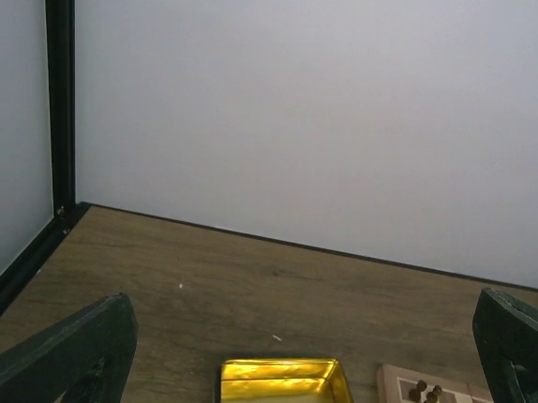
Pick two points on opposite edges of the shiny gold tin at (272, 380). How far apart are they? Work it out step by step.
Real size ≈ 17.0 cm
Endpoints: (220, 380), (346, 380)
Size in the image = 346 - 220 = 126 px
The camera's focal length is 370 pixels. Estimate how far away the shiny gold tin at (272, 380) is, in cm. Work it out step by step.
Depth = focal length · real size / size in the image = 370 · 17.0 / 126 = 49.9 cm
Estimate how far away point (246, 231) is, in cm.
81.5
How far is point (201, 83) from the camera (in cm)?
64.9
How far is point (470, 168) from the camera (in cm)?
76.9
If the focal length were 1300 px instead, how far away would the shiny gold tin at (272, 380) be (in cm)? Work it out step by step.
Depth = focal length · real size / size in the image = 1300 · 17.0 / 126 = 175.4 cm
